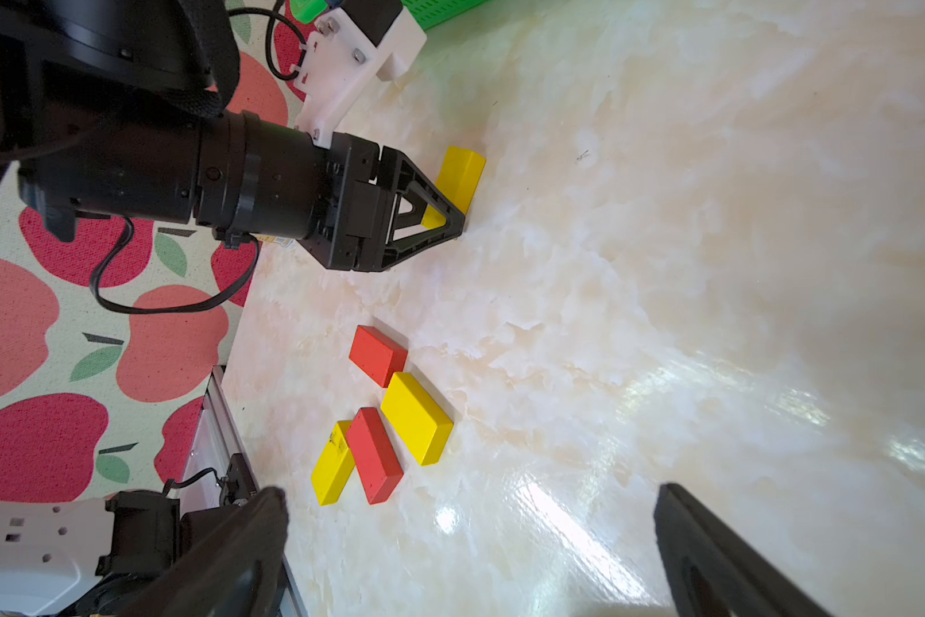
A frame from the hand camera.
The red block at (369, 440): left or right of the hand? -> Easy: left.
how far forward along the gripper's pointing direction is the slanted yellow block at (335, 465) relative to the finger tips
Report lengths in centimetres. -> The slanted yellow block at (335, 465): 17.0 cm.
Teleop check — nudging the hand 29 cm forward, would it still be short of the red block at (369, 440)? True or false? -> False
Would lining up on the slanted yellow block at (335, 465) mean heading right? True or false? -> False
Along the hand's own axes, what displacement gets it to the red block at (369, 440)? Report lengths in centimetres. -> The gripper should go 7.4 cm left, 14.2 cm down and 15.7 cm forward.
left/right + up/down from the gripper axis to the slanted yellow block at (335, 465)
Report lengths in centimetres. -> You'd move 11.1 cm left and 18.3 cm down.
